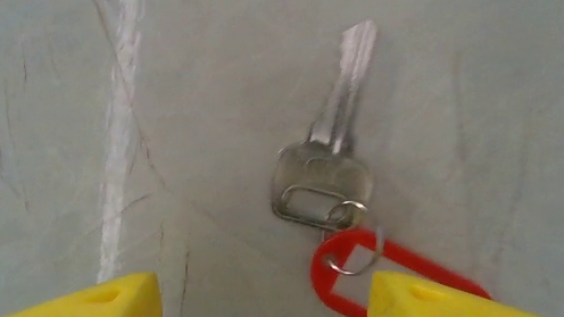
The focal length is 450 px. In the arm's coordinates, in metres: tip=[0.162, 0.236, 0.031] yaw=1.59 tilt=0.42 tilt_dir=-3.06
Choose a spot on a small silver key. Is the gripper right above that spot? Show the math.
Small silver key: at (329, 161)
Going straight down, the gripper lands at: (266, 261)
Gap right in the picture ≈ 0.016 m
Gap up in the picture ≈ 0.026 m
Picture right, in the arm's axes = (cos(yaw), sin(yaw)) = (cos(1.59), sin(1.59)) = (-0.019, 1.000)
Picture up, in the arm's axes = (-sin(yaw), cos(yaw)) = (-1.000, -0.019)
Move = gap right * picture right + gap up * picture up = 0.016 * (-0.019, 1.000) + 0.026 * (-1.000, -0.019) = (-0.026, 0.016) m
Target = tip + move = (0.162, 0.236) + (-0.026, 0.016) = (0.136, 0.252) m
Length of the move = sqrt((-0.026)^2 + 0.016^2) = 0.031 m
Lined up (within 0.02 m)? 0.031 >= 0.02, so no
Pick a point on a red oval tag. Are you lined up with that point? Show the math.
Red oval tag: at (351, 284)
Going straight down, the gripper lands at: (266, 261)
Gap right in the picture ≈ 0.022 m
Gap up in the picture ≈ -0.005 m
Picture right, in the arm's axes = (cos(yaw), sin(yaw)) = (cos(1.59), sin(1.59)) = (-0.019, 1.000)
Picture up, in the arm's axes = (-sin(yaw), cos(yaw)) = (-1.000, -0.019)
Move = gap right * picture right + gap up * picture up = 0.022 * (-0.019, 1.000) + (-0.005) * (-1.000, -0.019) = (0.005, 0.022) m
Target = tip + move = (0.162, 0.236) + (0.005, 0.022) = (0.167, 0.258) m
Length of the move = sqrt(0.005^2 + 0.022^2) = 0.023 m
Lined up (within 0.02 m)? 0.023 >= 0.02, so no
